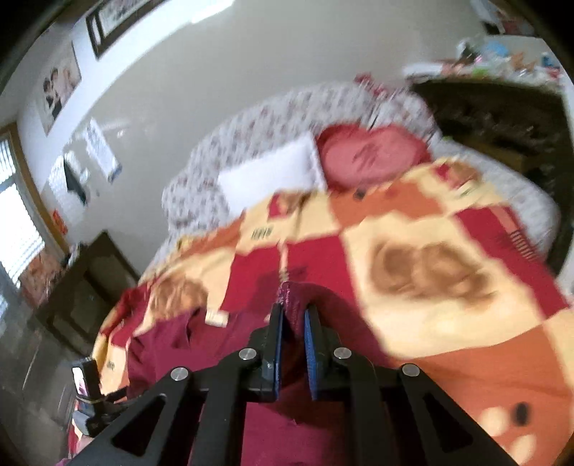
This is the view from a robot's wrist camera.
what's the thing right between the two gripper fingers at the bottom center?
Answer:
It's a piece of maroon clothing or cloth.
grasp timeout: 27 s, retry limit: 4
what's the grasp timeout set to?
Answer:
27 s
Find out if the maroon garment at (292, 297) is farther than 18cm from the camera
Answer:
No
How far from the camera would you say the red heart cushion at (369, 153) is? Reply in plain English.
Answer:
It's about 66.9cm away.
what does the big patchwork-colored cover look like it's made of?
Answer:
Soft woven fabric
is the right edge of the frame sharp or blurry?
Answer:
The right edge is noticeably blurry compared with the middle.
